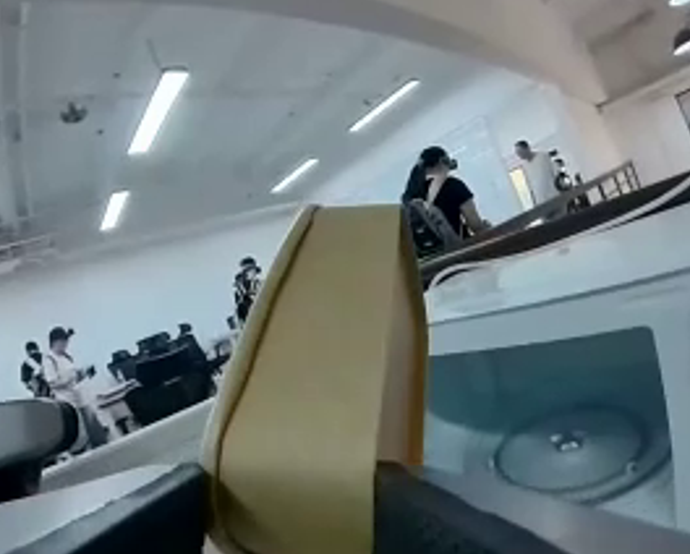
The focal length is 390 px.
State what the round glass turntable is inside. The round glass turntable is inside the white microwave.
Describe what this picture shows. A dark-fingered gripper holds a tan object beside an open white microwave in a bright room, with several people and dark chairs in the background.
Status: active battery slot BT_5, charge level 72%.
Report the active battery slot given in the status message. The active battery slot is BT_5.
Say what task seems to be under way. A gripper seems to be holding a tan object in front of an open microwave, perhaps to put it in or after taking it out.
What's the depth to the spot at pixel 35,484? Answer in a sentence. Seen from the camera, the spot at pixel 35,484 lies at a depth of 134 mm.
Nearer to camera: the spot at pixel 620,476, or the tan shell at 312,393? Answer in a sentence. Comparing the spot at pixel 620,476 with the tan shell at 312,393, the nearer to the camera is the tan shell at 312,393.
